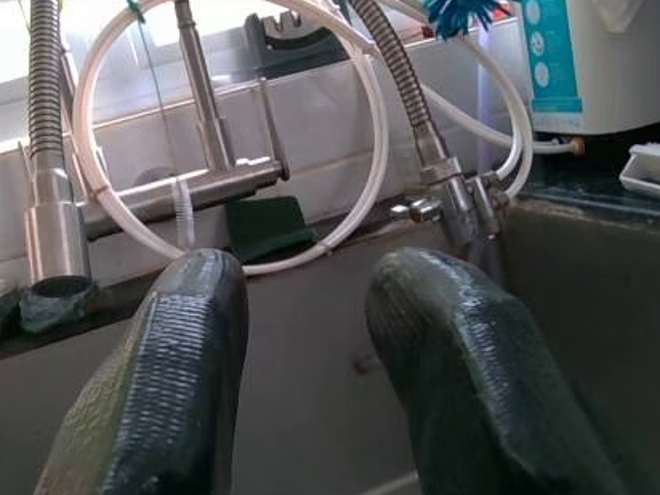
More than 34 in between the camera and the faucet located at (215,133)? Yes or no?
no
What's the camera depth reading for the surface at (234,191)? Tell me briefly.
19.0 in, roughly.
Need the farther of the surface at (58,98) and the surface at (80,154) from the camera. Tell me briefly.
The surface at (80,154) sits farther back.
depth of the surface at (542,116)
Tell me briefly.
21.7 in from the camera.
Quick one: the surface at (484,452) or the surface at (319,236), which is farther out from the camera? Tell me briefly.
The surface at (319,236), it's more distant.
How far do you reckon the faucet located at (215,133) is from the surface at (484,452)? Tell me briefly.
They're about 17.4 in apart.
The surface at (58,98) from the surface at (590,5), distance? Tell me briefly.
Around 14.4 in.
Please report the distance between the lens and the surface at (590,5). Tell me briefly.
18.0 in or so.
